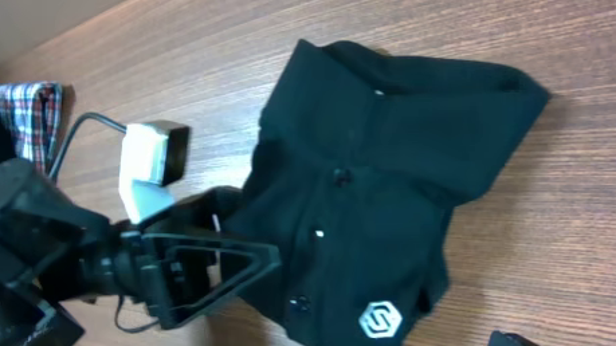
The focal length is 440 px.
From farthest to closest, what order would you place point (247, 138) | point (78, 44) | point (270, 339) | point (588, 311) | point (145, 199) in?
1. point (78, 44)
2. point (247, 138)
3. point (270, 339)
4. point (145, 199)
5. point (588, 311)

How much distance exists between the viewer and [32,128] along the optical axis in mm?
600

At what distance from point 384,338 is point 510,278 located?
0.286 ft

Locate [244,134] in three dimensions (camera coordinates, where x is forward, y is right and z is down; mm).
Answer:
(415, -61, -36)

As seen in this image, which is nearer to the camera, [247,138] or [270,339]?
[270,339]

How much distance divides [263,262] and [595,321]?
18.7cm

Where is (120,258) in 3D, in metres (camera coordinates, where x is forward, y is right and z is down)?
(0.303, -0.135, 0.061)

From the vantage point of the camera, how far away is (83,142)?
587 millimetres

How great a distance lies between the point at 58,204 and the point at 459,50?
11.79 inches

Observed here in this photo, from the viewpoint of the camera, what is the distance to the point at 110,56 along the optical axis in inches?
22.75

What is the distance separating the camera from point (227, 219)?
1.119 feet

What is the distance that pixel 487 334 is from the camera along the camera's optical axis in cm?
27.2

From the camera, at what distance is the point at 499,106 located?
0.845 feet

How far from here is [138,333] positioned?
0.462m

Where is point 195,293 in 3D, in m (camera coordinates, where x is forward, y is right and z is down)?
(0.263, -0.070, 0.074)

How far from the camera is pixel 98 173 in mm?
556

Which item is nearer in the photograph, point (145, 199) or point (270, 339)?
point (145, 199)

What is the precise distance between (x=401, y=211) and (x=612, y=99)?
0.133 m

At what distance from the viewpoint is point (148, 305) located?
0.269 metres

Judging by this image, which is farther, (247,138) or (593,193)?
(247,138)

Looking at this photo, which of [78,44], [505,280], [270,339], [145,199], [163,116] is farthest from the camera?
[78,44]

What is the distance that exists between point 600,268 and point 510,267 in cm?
4.6

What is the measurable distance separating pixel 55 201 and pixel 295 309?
0.181 metres
